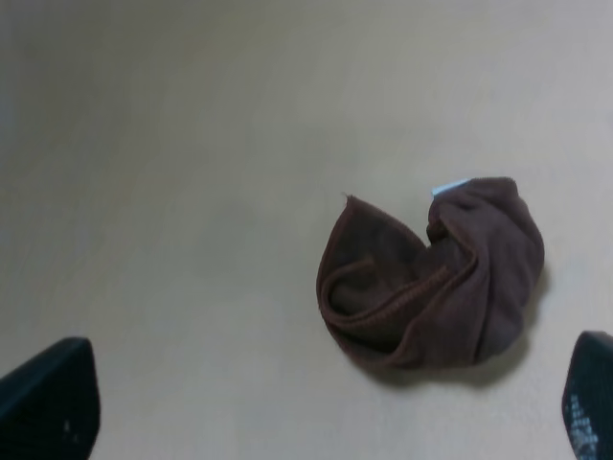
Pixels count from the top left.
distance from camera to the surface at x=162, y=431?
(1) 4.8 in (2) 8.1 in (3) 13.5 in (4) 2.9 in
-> (3)
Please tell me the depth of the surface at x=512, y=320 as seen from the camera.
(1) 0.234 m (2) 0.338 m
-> (2)
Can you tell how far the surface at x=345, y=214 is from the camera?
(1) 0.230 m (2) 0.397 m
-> (2)
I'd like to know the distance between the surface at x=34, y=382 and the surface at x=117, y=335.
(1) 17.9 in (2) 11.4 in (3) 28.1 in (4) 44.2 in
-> (2)
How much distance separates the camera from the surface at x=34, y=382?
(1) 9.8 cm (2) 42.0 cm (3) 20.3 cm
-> (1)
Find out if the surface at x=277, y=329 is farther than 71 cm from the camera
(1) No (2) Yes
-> (1)
